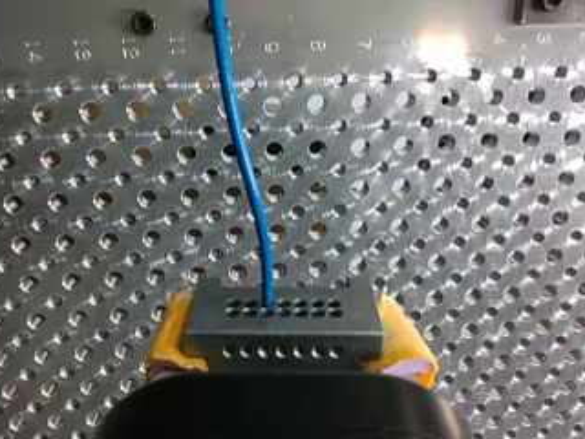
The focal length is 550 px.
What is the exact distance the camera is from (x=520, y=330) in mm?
296

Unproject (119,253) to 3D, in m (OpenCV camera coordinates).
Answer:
(-0.083, 0.016, 0.262)

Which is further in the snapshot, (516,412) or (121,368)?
(516,412)

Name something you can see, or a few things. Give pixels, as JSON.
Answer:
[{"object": "grey connector", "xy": [286, 319]}]

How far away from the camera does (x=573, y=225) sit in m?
0.279

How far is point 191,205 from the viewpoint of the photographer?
0.258 meters

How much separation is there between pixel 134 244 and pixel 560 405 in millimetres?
251

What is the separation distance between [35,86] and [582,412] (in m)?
0.332

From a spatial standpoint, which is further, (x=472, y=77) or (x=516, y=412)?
(x=516, y=412)

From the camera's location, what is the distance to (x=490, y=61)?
0.821 ft

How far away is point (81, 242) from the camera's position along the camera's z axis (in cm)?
25.8

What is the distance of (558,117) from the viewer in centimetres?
26.2

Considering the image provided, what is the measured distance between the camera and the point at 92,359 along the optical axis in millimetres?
278

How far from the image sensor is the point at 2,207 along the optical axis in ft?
0.818

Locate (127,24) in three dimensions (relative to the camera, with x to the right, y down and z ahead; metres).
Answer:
(-0.069, -0.081, 0.231)

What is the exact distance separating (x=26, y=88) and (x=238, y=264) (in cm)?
12.2

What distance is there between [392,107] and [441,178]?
0.147ft
